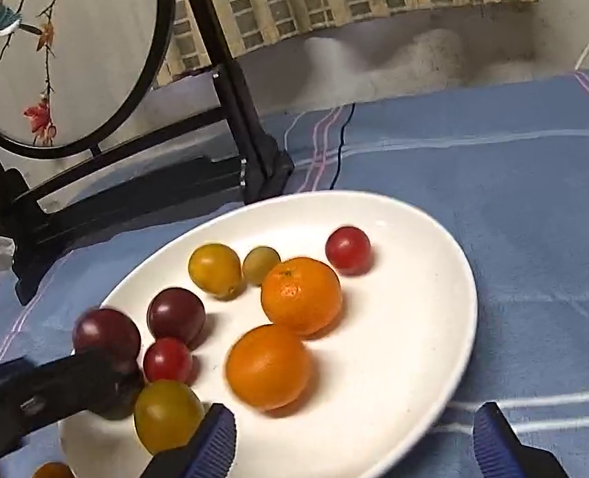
So is the surface at (196, 15) further from the camera than 0.6 m, would you say? True or false?
Answer: False.
So is the surface at (489, 271) further from the camera than 0.097 m, would you say? True or false?
Answer: True.
So is the surface at (272, 239) further from the camera than 0.57 m, would you say? True or false?
Answer: False.
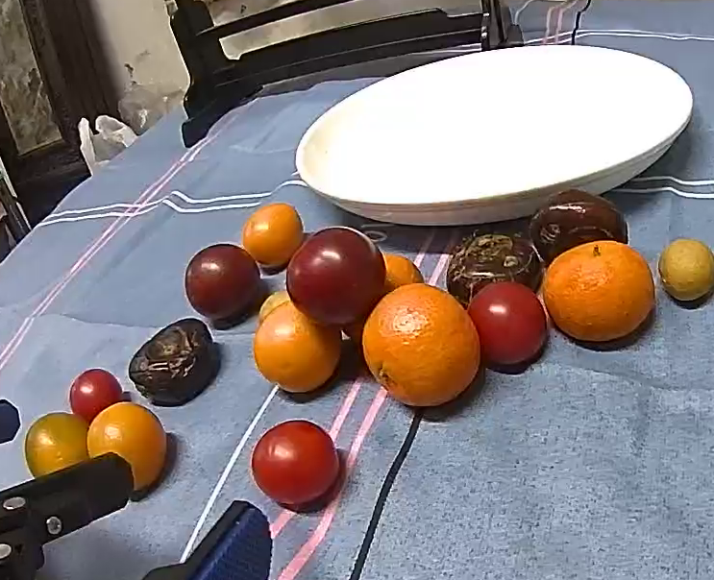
So is the surface at (410, 133) further from the camera than 1 m, would you say? True or false?
Answer: False.
So is the surface at (55, 272) further from the camera than 0.2 m, would you say? True or false?
Answer: True.
So is the surface at (176, 370) further from the camera than 0.2 m, would you say? True or false?
Answer: True.
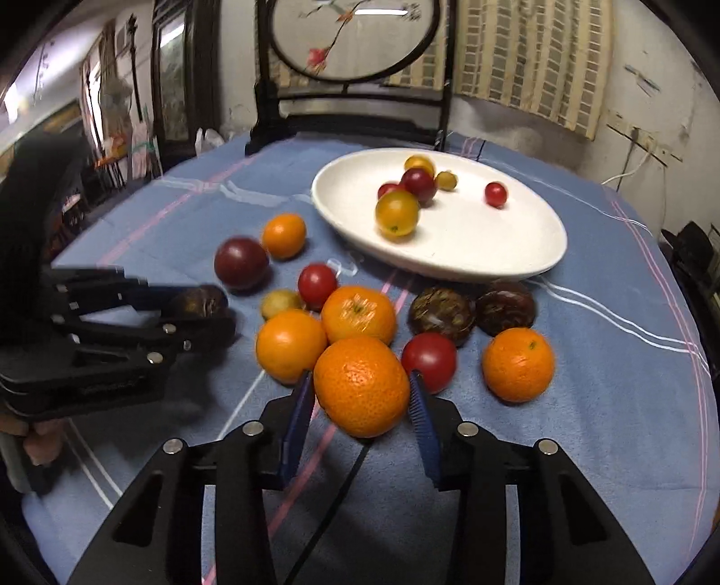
So is the surface at (253, 330) further from the camera than 0.08 m, would you say? True or false?
Answer: True.
So is the surface at (225, 344) further from the camera than 0.31 m, would you say? True or false?
Answer: False.
So is the surface at (323, 213) further from the camera than 0.43 m, would you say? True or false?
Answer: False.
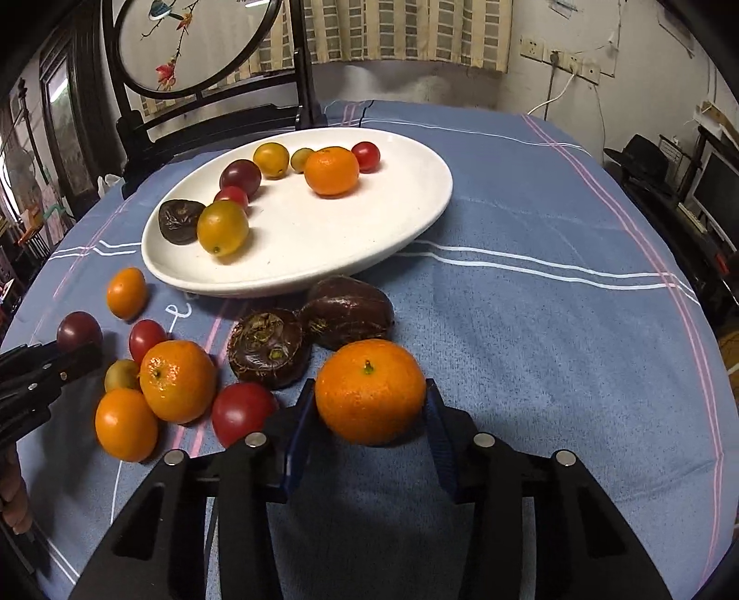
So is the surface at (391, 120) further from the camera than 0.6 m, would you say? True or false?
Answer: False.
So is the surface at (404, 514) further from the camera than 0.2 m, would you say? True or false?
Answer: False.
So is the surface at (515, 290) further from the camera than 0.3 m, would you say? True or false?
Answer: False.
